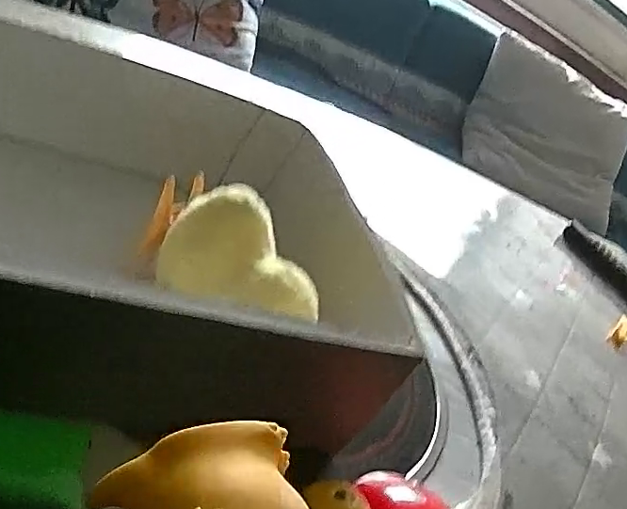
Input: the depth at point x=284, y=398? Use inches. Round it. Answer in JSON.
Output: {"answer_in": 11}
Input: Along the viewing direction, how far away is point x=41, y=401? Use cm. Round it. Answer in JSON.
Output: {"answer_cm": 23}
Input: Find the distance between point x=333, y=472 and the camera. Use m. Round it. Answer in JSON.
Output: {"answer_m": 0.30}
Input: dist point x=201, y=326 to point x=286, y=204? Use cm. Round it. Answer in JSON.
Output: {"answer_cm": 19}
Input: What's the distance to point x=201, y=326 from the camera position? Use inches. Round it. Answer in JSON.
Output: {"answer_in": 9}
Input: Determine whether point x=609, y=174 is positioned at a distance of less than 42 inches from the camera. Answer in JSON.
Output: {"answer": false}
